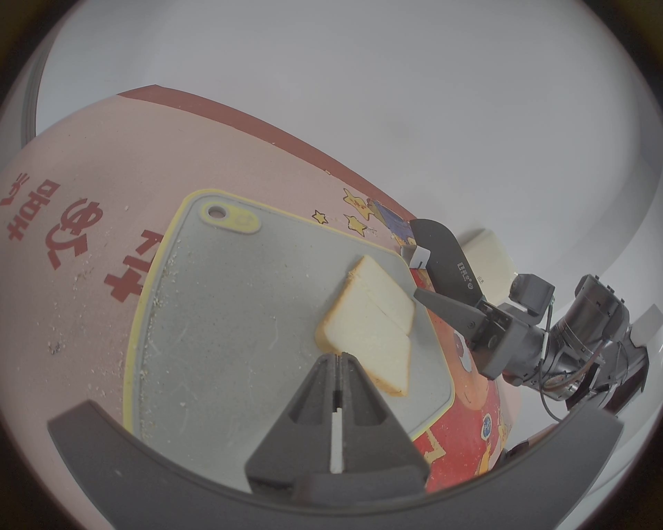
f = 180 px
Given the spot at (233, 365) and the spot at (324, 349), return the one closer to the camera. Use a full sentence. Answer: From the camera's viewpoint, the closer of the spot at (233, 365) and the spot at (324, 349) is the spot at (233, 365).
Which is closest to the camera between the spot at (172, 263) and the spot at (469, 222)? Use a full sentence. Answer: Looking at the spot at (172, 263) and the spot at (469, 222), what sits nearer the lens is the spot at (172, 263).
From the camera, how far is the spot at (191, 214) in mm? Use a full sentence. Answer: From the lens, the spot at (191, 214) is about 99 millimetres away.
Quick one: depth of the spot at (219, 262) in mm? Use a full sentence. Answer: The z-distance from the camera to the spot at (219, 262) is 96 millimetres.
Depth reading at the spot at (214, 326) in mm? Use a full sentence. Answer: The spot at (214, 326) appears at a camera distance of 77 millimetres.
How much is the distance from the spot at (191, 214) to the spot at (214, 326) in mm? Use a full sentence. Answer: The distance of the spot at (191, 214) from the spot at (214, 326) is about 77 millimetres.
